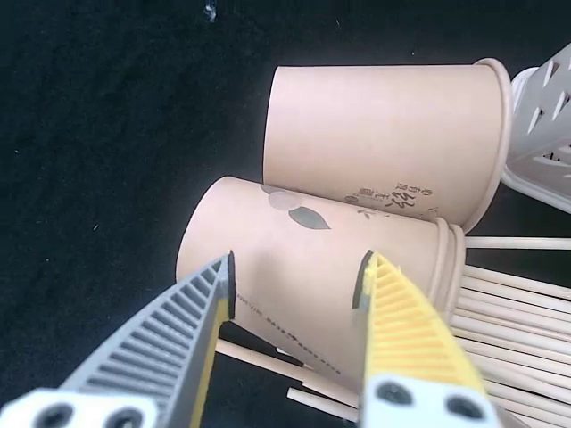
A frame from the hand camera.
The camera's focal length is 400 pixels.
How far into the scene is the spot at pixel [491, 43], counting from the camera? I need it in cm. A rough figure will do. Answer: 23cm.
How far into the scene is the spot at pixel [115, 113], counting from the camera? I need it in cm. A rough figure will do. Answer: 21cm.
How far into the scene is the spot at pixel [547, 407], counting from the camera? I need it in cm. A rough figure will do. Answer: 19cm.
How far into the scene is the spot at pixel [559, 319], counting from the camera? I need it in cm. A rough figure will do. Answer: 20cm.
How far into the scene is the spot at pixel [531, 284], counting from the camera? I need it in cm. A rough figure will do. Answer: 20cm.
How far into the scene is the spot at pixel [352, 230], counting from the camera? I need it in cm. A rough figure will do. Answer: 15cm.
